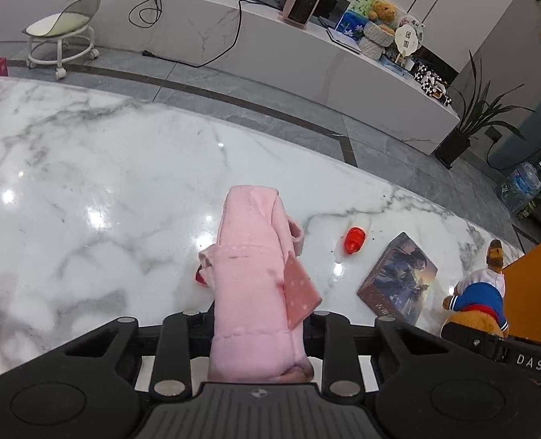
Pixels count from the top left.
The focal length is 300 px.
- Need depth of point x=352, y=115 from the camera. (Unit: millimetres)
- 1367 mm.
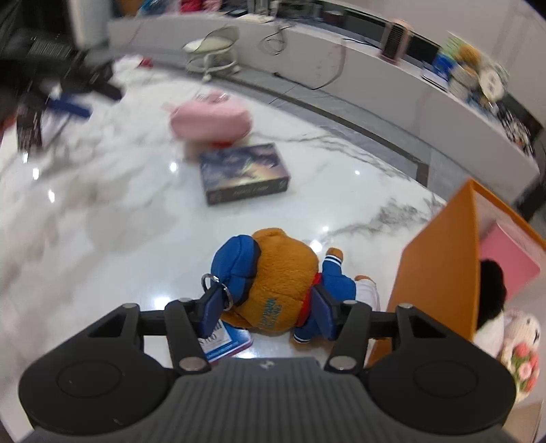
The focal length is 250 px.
- Need depth of point x=255, y=74 from the camera. (Unit: millimetres)
- 1280 mm.
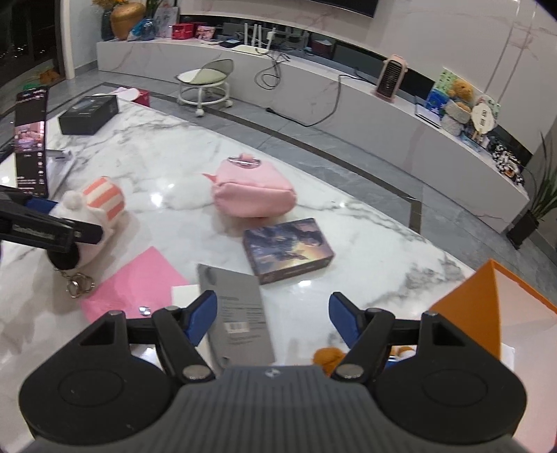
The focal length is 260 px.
- Need depth of point x=134, y=78 from the camera. (Unit: millimetres)
- 1575 mm.
